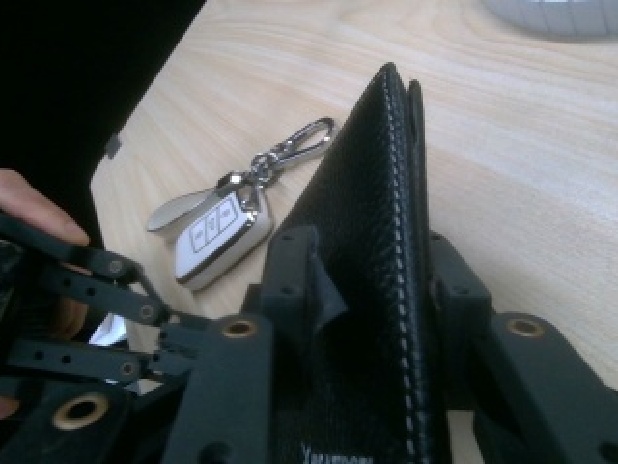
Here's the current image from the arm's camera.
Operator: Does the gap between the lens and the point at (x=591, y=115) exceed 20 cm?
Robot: No
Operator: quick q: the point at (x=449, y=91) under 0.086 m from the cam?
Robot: No
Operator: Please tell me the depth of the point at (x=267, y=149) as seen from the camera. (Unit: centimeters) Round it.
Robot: About 25 cm
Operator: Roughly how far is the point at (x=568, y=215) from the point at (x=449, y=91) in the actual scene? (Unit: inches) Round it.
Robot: About 3 in
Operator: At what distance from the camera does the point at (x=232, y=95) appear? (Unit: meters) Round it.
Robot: About 0.30 m
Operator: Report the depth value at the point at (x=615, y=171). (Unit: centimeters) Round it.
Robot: About 12 cm
